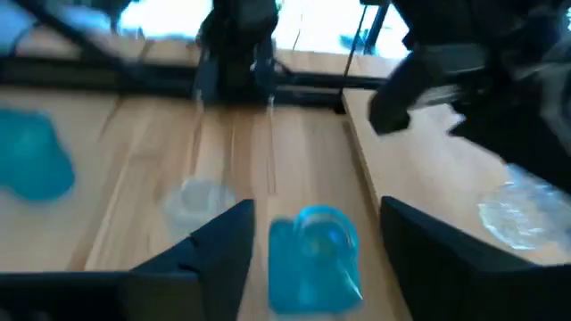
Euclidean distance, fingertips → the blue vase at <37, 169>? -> Approximately 305 millimeters.
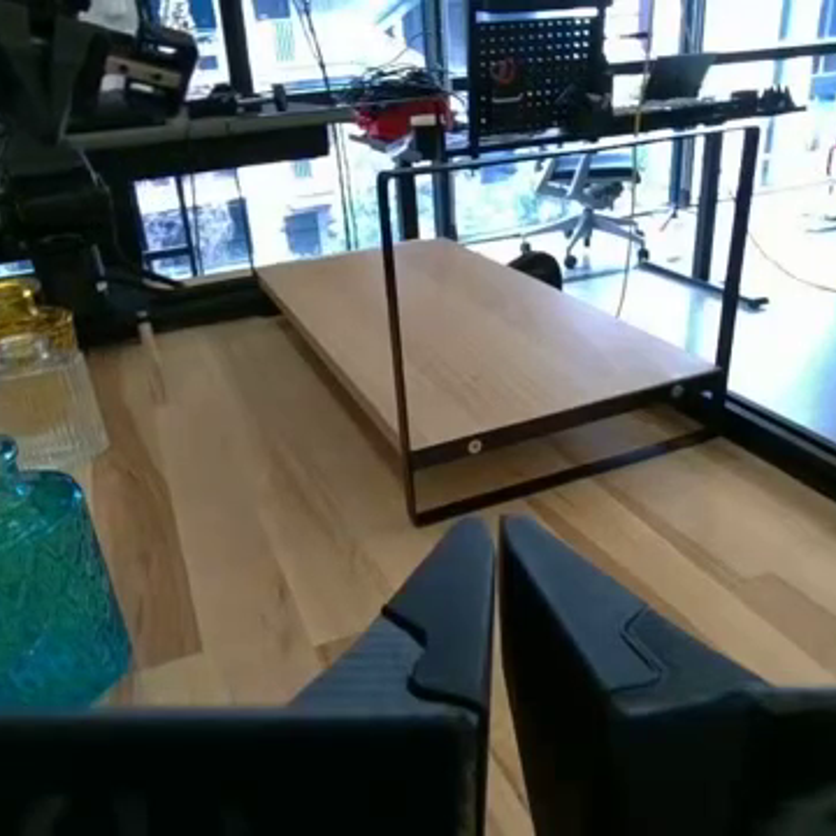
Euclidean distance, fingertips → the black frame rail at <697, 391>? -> Approximately 375 millimeters.
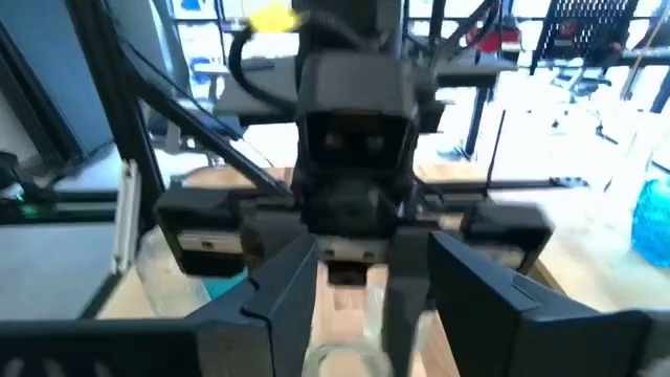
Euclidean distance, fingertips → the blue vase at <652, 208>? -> Approximately 440 millimeters.
